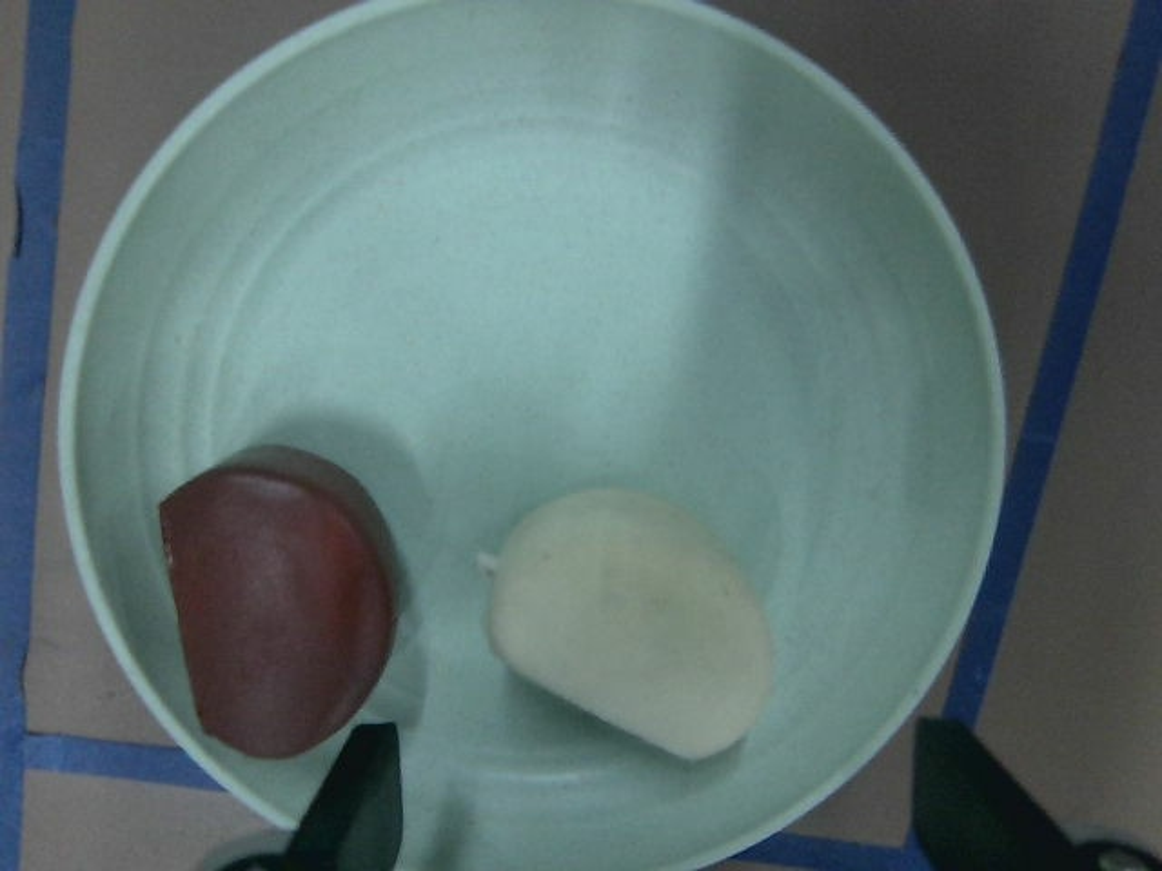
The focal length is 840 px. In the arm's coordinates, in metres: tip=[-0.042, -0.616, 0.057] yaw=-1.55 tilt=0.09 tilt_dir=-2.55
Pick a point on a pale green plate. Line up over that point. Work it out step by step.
Pale green plate: pixel (505, 254)
Where the gripper would land: (642, 705)
Gap right in the image ~ -0.028 m
Gap up in the image ~ 0.093 m
Image right, in the arm's axes = (cos(yaw), sin(yaw)) = (cos(-1.55), sin(-1.55)) = (0.021, -1.000)
Image up, in the arm's axes = (-sin(yaw), cos(yaw)) = (1.000, 0.021)
Move = gap right * image right + gap up * image up = -0.028 * (0.021, -1.000) + 0.093 * (1.000, 0.021) = (0.092, 0.030) m
Target = tip + move = (-0.042, -0.616) + (0.092, 0.030) = (0.050, -0.586) m
Distance to move = sqrt(0.092**2 + 0.030**2) = 0.097 m
Lined up before moving (within 0.02 m)? 0.097 >= 0.02, so no
